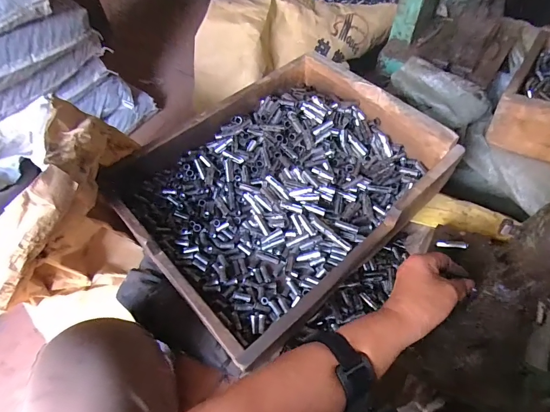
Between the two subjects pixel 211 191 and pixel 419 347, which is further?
pixel 211 191

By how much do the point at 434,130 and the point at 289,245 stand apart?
0.277 metres

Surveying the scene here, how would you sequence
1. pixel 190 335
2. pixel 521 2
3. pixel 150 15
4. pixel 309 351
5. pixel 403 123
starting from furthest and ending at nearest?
pixel 150 15
pixel 521 2
pixel 403 123
pixel 190 335
pixel 309 351

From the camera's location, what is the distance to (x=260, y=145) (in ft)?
1.933

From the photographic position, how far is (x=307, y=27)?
33.84 inches

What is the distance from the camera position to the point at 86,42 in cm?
96.1

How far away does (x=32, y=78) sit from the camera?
879mm

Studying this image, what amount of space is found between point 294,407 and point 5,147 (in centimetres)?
66.5

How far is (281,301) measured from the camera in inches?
18.94

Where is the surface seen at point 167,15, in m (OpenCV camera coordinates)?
(-0.520, -0.924, 1.679)

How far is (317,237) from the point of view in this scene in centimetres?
52.9

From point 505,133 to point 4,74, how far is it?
1.070 metres

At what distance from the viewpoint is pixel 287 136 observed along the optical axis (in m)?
0.575

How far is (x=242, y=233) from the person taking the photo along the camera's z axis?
546mm

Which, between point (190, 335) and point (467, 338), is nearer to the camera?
point (467, 338)

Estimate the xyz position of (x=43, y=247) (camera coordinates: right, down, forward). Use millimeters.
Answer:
(-277, 50, 416)

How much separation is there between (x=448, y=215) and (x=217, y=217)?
37.5 cm

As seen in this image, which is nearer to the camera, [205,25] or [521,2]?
[205,25]

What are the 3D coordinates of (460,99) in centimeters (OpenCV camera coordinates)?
(33.4, -19.2, 62.2)

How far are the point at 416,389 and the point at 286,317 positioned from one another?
0.176m

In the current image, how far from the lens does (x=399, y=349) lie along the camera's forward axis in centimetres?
34.0

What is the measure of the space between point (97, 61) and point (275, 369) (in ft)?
3.542

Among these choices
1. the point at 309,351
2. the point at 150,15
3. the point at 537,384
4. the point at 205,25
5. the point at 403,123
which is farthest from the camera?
the point at 150,15
